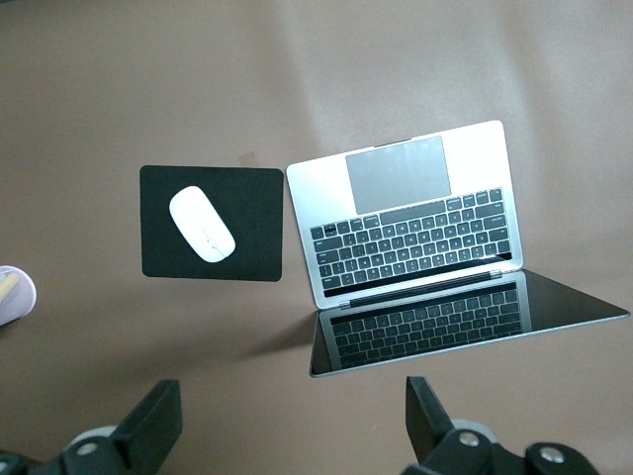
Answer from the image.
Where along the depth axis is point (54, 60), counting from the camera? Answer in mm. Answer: 527 millimeters
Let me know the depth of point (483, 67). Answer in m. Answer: 0.515 meters
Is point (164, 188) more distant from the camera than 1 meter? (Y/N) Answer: N
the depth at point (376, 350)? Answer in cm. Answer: 38.0 centimeters
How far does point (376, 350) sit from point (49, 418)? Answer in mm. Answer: 545 millimeters
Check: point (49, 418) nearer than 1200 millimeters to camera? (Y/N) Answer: Y
